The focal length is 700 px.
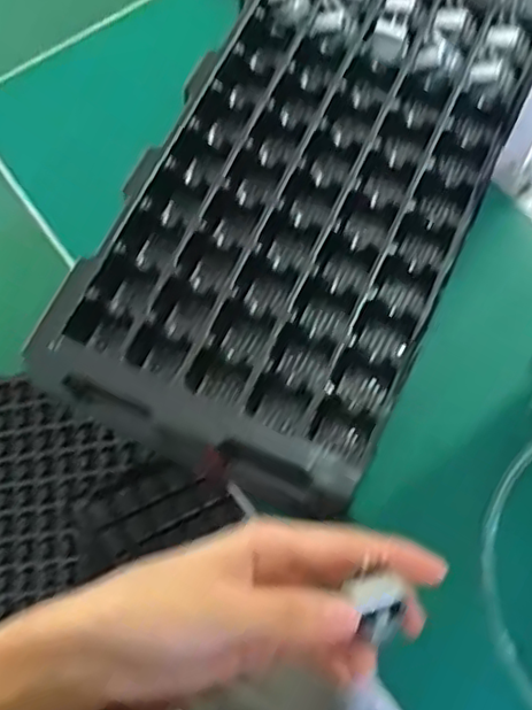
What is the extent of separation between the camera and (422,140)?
448 mm

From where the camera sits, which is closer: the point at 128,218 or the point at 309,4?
the point at 128,218

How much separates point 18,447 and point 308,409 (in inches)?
31.65

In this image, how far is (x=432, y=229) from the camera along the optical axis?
426mm

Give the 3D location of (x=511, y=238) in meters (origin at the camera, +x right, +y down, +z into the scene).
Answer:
(0.180, -0.085, 0.498)

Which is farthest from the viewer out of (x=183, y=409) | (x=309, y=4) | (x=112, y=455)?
(x=112, y=455)

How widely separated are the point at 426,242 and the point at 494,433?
0.476 ft

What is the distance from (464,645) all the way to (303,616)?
21.9cm

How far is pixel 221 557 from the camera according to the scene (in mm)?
300

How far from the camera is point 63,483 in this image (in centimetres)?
104.5

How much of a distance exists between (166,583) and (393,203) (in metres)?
0.261

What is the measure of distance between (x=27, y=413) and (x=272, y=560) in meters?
0.865

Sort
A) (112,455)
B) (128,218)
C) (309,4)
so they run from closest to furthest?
(128,218)
(309,4)
(112,455)

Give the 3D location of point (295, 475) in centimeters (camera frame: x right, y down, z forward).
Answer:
(1.7, 6.7, 39.2)

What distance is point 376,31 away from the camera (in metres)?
0.475

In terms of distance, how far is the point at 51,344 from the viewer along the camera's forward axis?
0.408 m

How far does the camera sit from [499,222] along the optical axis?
19.70 inches

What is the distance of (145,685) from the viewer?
29.6cm

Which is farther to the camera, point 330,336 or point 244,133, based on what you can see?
point 244,133

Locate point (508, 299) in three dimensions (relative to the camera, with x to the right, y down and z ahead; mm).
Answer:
(175, -40, 491)

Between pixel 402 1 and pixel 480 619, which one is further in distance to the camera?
pixel 402 1

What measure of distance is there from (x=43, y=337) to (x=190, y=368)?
84mm

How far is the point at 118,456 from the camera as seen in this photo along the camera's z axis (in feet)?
3.400
